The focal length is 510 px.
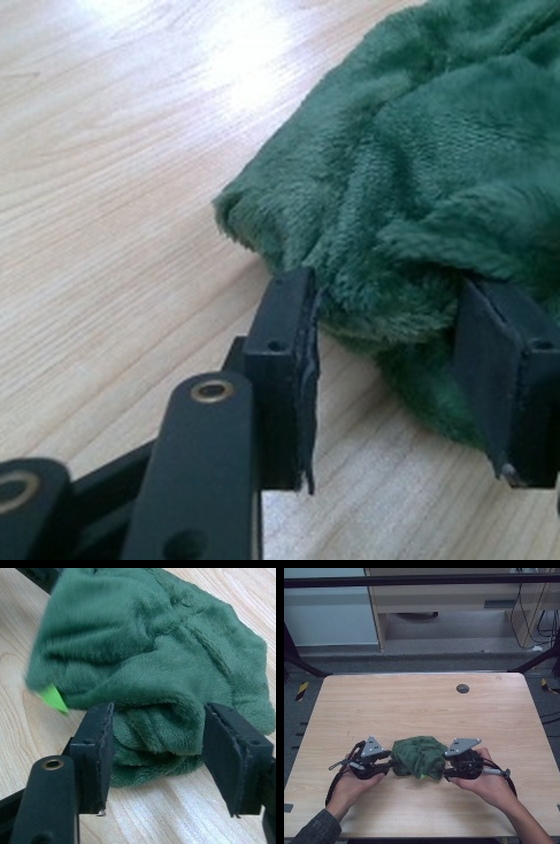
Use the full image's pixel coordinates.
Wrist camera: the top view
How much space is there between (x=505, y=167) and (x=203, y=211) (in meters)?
0.120

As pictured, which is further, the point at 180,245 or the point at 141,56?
the point at 141,56

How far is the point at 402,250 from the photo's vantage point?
3.39 inches

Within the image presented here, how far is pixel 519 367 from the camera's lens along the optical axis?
0.069 meters

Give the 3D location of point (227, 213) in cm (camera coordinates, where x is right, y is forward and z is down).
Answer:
(-1.3, 13.2, -1.7)

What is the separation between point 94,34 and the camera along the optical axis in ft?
0.836

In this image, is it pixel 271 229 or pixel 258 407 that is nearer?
pixel 258 407

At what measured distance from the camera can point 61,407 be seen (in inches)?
6.03

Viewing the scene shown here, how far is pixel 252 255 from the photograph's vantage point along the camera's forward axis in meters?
0.174

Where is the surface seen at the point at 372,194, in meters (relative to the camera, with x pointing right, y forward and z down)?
(0.017, 0.093, -0.016)

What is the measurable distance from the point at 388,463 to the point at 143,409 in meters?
0.071

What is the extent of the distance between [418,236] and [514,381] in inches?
1.13

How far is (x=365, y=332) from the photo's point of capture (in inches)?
3.70

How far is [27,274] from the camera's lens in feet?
0.593

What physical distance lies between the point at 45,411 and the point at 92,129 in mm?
119

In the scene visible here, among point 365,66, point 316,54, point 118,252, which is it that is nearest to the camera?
point 365,66

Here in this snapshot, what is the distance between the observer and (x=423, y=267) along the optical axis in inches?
3.48
